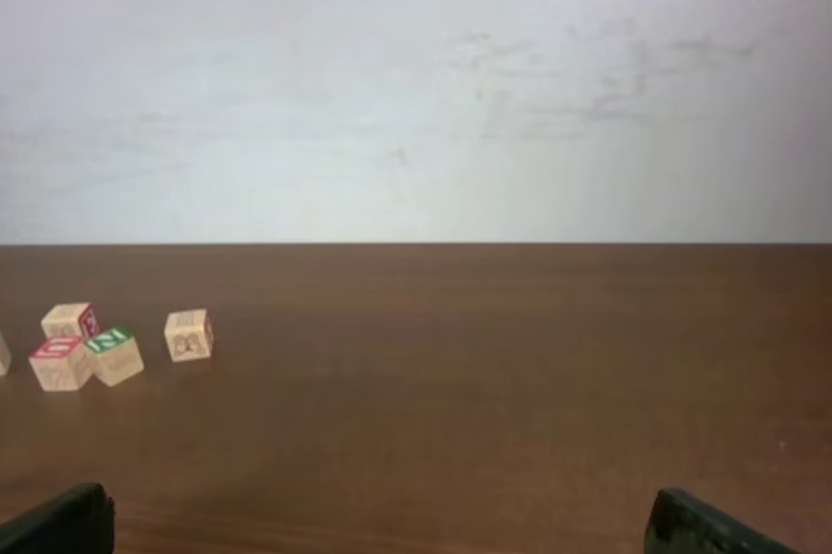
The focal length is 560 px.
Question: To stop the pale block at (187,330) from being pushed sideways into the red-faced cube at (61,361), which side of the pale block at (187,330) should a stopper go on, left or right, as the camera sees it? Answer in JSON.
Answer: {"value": "left"}

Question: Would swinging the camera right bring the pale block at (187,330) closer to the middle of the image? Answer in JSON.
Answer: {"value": "no"}

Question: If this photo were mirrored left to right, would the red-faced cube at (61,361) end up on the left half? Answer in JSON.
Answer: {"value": "no"}

